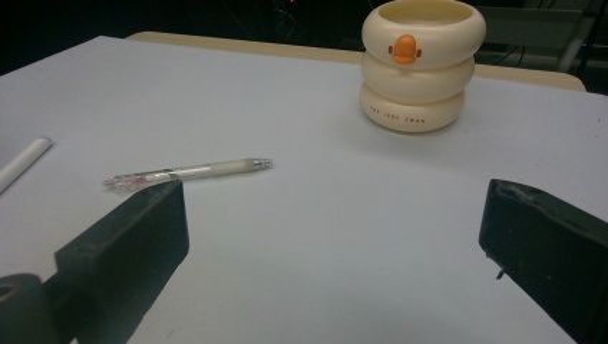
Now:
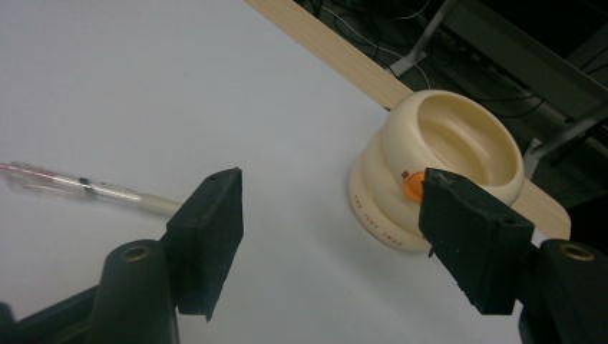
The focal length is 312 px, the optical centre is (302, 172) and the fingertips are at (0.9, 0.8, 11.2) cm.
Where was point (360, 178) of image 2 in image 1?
[366, 91]
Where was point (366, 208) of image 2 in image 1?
[382, 108]
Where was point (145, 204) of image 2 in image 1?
[216, 170]
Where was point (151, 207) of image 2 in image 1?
[221, 171]
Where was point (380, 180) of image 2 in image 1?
[380, 76]
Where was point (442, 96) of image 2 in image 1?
[393, 3]
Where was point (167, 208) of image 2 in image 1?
[235, 167]
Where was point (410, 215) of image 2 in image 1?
[417, 83]
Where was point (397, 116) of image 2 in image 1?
[366, 23]
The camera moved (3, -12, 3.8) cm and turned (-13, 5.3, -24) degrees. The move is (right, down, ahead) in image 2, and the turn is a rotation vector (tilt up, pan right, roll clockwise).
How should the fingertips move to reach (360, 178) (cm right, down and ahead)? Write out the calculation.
In image 1: (366, 91)
Lens distortion: small
Corrected for the turn = (366, 91) rotated by (13, -5.3, 24) degrees = (385, 44)
Disparity in y = 44 - 178 = -134 px
Pixels from centre = 44 - 172 = -128 px
Depth = (focal length * move down - pixels from centre * move ahead) / disparity = (312 * (-12) - (-128) * 3.8) / (-134) = (-3744 - (-486.4)) / (-134) = -3257.6 / (-134) = 24.3 cm
Right of the camera = (x - centre x) * depth / focal length = (360 - 302) * 24.3 / 312 = 4.5 cm
Down from the camera = (y - centre y) * depth / focal length = (178 - 172) * 24.3 / 312 = 0.5 cm
From the fingertips = (right, down, depth) - fingertips = (4.5, 0.5, 24.3) - (0.9, 0.8, 11.2) = (3.6, -0.3, 13.1) cm
Between the fingers? no
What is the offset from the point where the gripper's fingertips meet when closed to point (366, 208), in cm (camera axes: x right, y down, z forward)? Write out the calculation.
In image 1: (382, 108)
Lens distortion: small
Corrected for the turn = (382, 108) rotated by (13, -5.3, 24) degrees = (391, 69)
Disparity in y = 69 - 208 = -139 px
Pixels from centre = 69 - 172 = -103 px
Depth = (focal length * move down - pixels from centre * move ahead) / disparity = (312 * (-12) - (-103) * 3.8) / (-139) = (-3744 - (-391.4)) / (-139) = -3352.6 / (-139) = 24.1 cm
Right of the camera = (x - centre x) * depth / focal length = (366 - 302) * 24.1 / 312 = 4.9 cm
Down from the camera = (y - centre y) * depth / focal length = (208 - 172) * 24.1 / 312 = 2.8 cm
From the fingertips = (right, down, depth) - fingertips = (4.9, 2.8, 24.1) - (0.9, 0.8, 11.2) = (4.0, 2.0, 12.9) cm
Between the fingers? no
